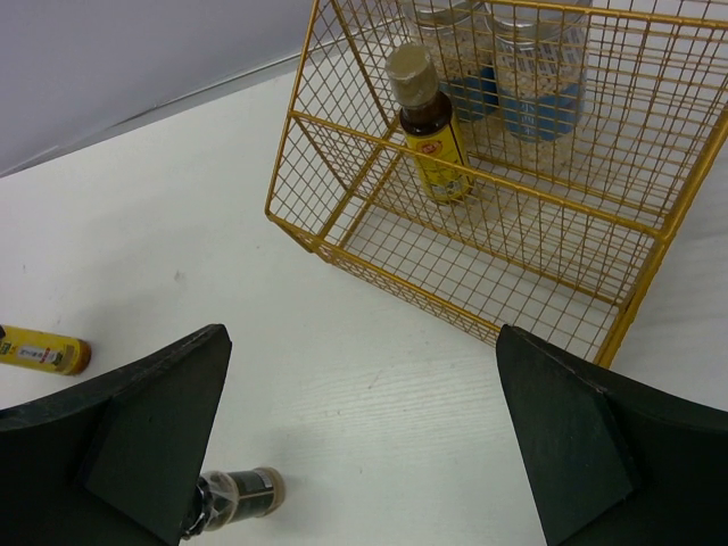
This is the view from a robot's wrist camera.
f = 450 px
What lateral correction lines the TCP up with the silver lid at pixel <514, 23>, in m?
0.083 m to the right
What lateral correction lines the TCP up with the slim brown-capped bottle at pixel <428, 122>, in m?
0.043 m to the right
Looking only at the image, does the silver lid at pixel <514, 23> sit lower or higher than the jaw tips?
higher
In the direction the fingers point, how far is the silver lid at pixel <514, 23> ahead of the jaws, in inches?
approx. 7.0 in
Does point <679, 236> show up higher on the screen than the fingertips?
yes
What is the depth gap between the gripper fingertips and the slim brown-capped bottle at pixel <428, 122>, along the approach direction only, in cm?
approx. 18.0 cm
